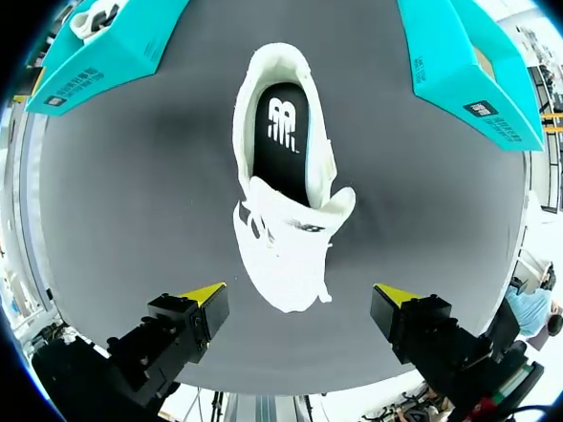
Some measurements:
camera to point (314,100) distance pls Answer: 15.7 cm.
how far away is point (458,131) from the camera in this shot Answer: 24.1 cm.
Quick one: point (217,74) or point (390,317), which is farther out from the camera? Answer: Point (217,74).
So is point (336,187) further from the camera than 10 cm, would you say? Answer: Yes.
